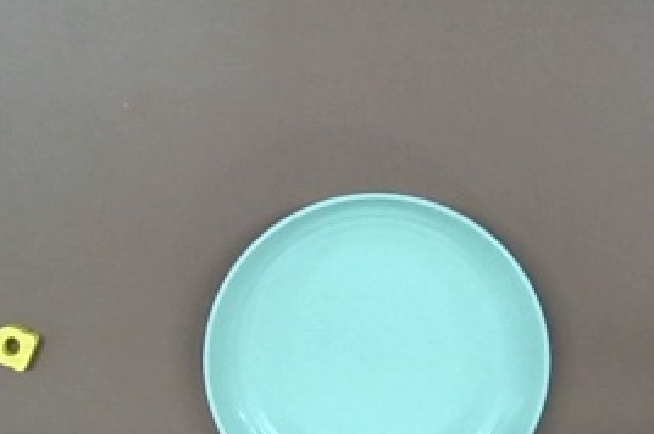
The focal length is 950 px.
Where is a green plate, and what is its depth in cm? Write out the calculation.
Pixel: (374, 345)
Endpoints: (206, 360), (547, 360)
Size in the image = 547 − 206 = 341 px
Actual size ≈ 19.7 cm
Distance = focal length × actual size / size in the image = 950 × 19.7 / 341 = 54.9 cm
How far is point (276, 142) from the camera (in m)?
0.551
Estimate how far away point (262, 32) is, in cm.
54.3
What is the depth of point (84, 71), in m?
0.548
